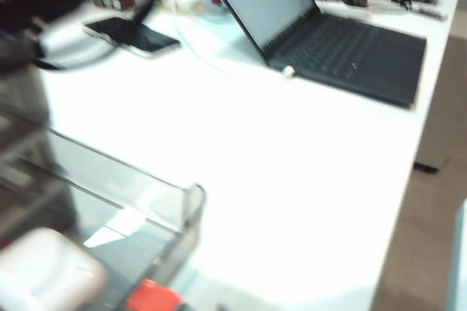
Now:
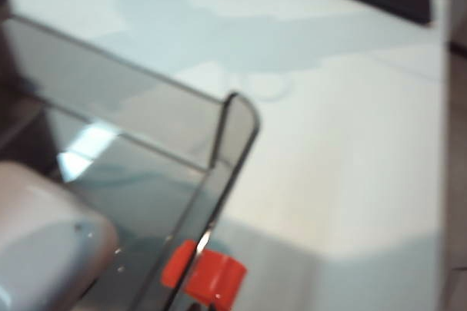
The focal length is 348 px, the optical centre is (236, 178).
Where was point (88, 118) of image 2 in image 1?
[100, 196]
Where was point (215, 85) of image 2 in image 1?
[199, 168]
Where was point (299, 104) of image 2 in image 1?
[267, 181]
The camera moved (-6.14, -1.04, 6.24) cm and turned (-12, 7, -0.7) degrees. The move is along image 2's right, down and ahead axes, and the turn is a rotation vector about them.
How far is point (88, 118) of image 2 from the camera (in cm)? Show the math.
Match in image 1: (100, 196)
Lens distortion: small
With the camera's turn undone = (100, 196) rotated by (12, -7, 0.7) degrees = (46, 119)
Shift in x = 46 - 88 = -42 px
Pixels from centre = 46 - 236 = -190 px
Depth = (focal length * move right - pixels from centre * move ahead) / shift = (348 * (-6.14) - (-190) * 6.24) / (-42) = (-2136.72 - (-1185.6)) / (-42) = -951.12 / (-42) = 22.6 cm
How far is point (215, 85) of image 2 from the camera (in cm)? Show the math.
Match in image 1: (199, 168)
Lens distortion: small
With the camera's turn undone = (199, 168) rotated by (12, -7, 0.7) degrees = (154, 92)
Shift in x = 154 - 215 = -61 px
Pixels from centre = 154 - 236 = -82 px
Depth = (focal length * move right - pixels from centre * move ahead) / shift = (348 * (-6.14) - (-82) * 6.24) / (-61) = (-2136.72 - (-511.68)) / (-61) = -1625.04 / (-61) = 26.6 cm
